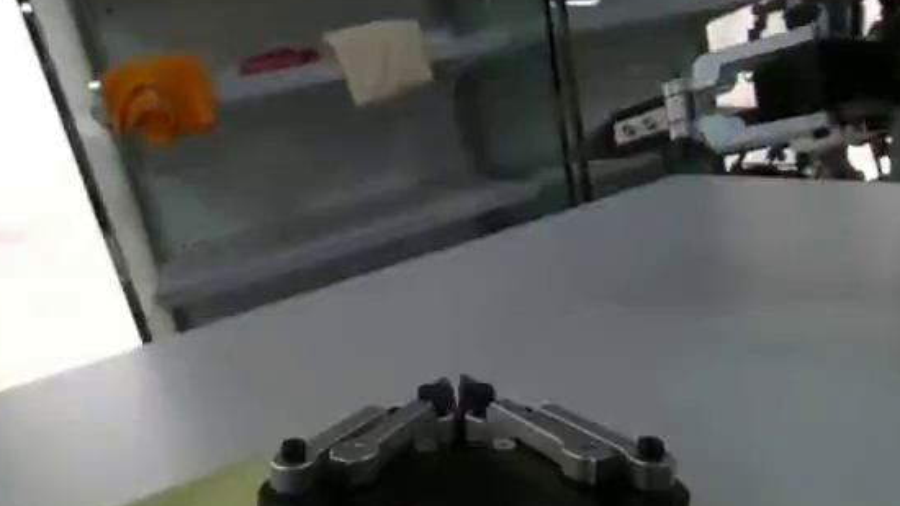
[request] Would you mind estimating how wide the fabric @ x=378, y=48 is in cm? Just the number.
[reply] 19.0
